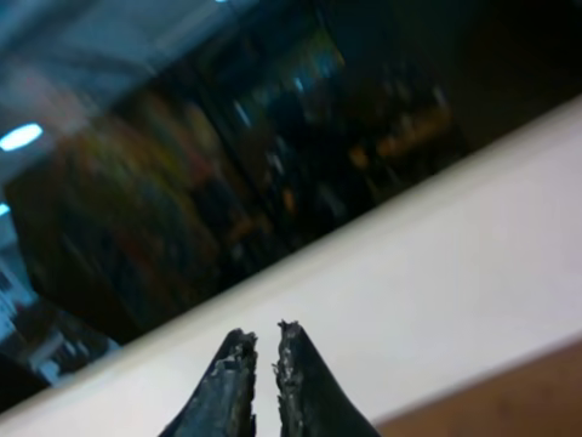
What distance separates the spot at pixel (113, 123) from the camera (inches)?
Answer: 64.4 inches
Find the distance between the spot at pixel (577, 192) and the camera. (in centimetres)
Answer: 69.2 centimetres
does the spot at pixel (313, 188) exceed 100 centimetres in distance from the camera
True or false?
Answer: True
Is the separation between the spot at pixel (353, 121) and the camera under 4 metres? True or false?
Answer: True
